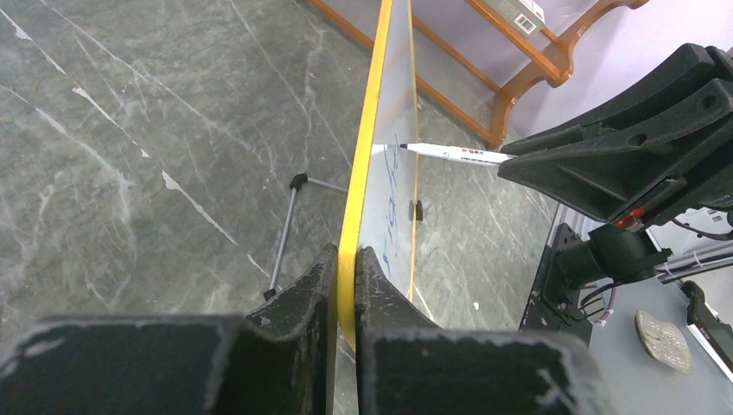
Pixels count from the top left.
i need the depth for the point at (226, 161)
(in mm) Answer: 390 millimeters
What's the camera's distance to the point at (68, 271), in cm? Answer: 28.1 centimeters
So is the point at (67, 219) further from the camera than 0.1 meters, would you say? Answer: Yes
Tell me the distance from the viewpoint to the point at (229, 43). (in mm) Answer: 467 millimeters
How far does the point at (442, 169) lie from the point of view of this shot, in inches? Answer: 22.6 inches
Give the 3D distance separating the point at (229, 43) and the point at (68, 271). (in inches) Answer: 12.7 inches
